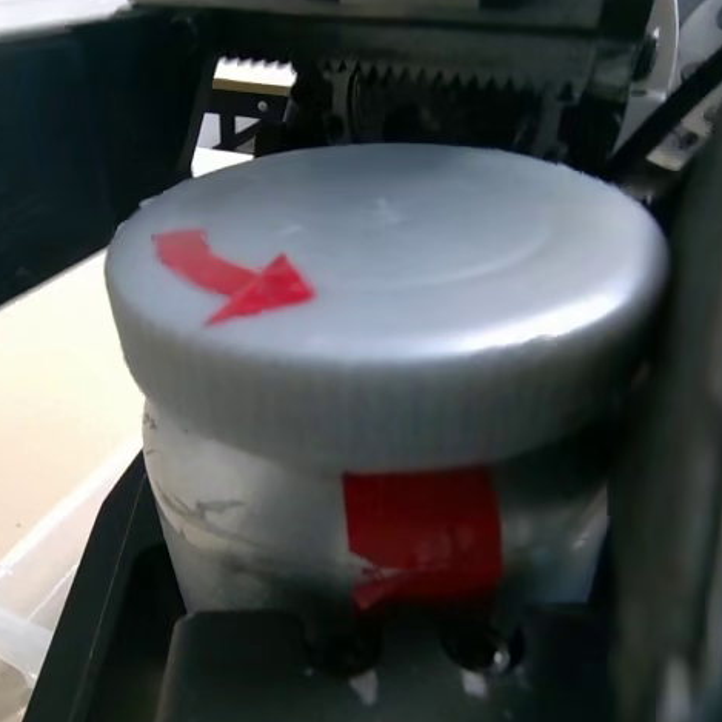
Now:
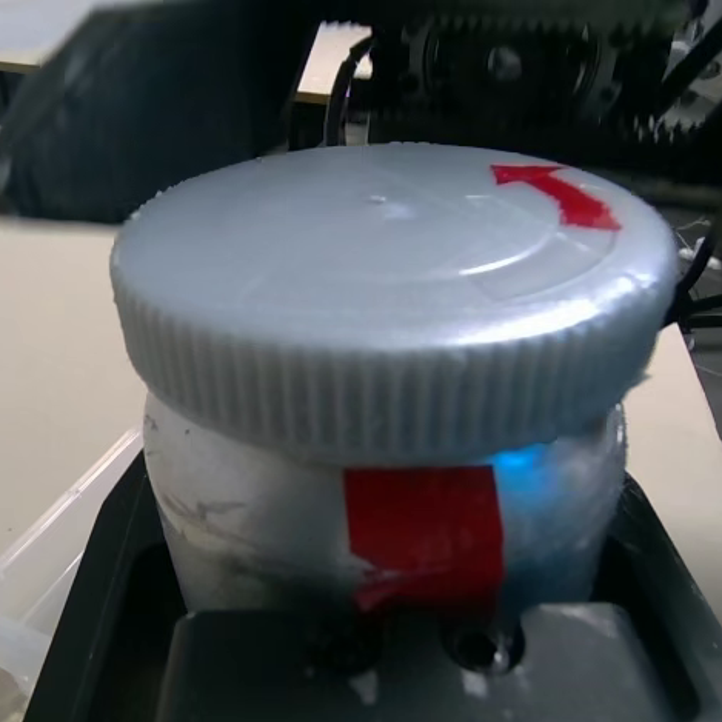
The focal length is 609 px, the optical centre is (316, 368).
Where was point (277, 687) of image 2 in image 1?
on the gripper
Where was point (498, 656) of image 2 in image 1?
on the gripper
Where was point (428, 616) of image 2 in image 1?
on the gripper
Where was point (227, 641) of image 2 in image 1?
on the gripper
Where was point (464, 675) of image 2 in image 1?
on the gripper
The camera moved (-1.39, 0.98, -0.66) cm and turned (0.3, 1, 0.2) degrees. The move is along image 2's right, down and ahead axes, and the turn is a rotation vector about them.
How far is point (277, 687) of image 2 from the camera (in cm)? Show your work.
In image 1: it moves with the camera, so can't triangulate
Depth by eye ≈ 5.7 cm
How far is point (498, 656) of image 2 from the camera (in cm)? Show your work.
In image 1: it moves with the camera, so can't triangulate
Depth by eye ≈ 5.9 cm
